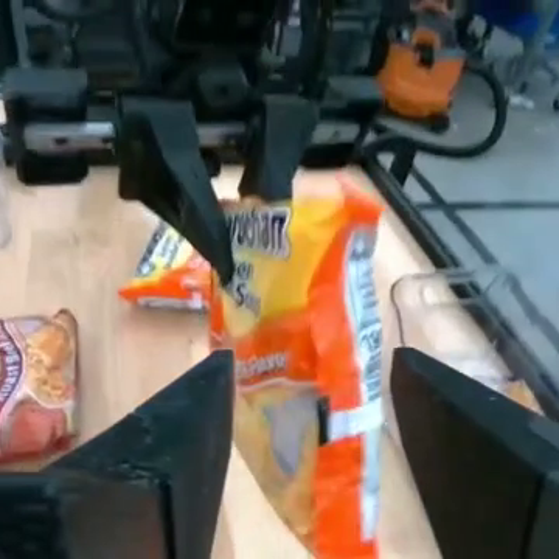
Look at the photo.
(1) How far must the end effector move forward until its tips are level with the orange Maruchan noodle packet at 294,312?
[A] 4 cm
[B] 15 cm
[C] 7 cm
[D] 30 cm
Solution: A
